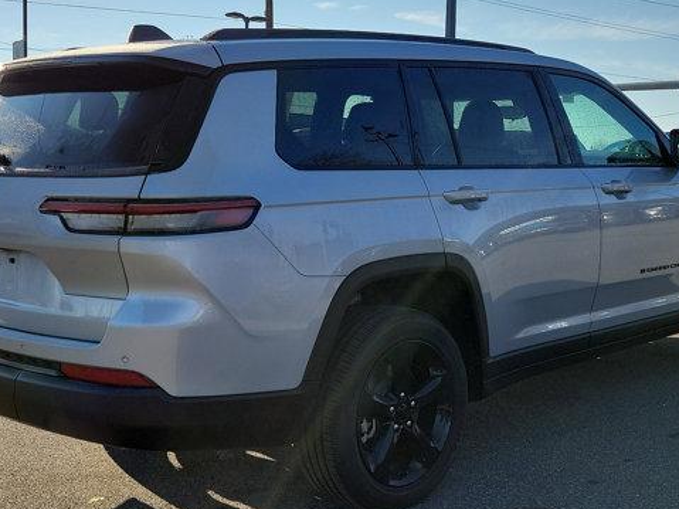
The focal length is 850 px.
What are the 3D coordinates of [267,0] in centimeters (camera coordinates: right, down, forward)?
(-209, -734, 2490)

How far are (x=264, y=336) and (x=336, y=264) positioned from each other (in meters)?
0.38

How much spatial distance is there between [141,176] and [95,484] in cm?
163

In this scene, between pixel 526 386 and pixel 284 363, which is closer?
pixel 284 363

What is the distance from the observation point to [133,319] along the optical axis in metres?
2.75

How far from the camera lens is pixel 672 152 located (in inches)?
189

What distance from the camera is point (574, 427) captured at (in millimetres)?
4488

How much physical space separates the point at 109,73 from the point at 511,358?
2105 millimetres

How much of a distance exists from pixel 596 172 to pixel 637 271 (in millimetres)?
621

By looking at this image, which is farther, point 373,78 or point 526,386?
point 526,386

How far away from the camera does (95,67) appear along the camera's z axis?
3.09m

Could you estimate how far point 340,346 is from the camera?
3.20 metres

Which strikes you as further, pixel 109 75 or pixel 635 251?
pixel 635 251

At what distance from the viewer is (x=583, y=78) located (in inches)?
177

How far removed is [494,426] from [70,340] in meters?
2.47

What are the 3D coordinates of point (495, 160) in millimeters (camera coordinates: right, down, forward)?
(701, -420, 3839)

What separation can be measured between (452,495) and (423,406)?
424mm

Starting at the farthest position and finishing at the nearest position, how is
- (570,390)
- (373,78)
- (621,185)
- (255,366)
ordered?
1. (570,390)
2. (621,185)
3. (373,78)
4. (255,366)

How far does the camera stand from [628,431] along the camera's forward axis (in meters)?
4.41

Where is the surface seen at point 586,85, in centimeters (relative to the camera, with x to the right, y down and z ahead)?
(130, -89, 451)

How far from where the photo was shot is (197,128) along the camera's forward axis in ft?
9.37

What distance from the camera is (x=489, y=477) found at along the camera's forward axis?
3.81m

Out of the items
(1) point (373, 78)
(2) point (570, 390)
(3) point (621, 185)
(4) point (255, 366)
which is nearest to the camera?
(4) point (255, 366)
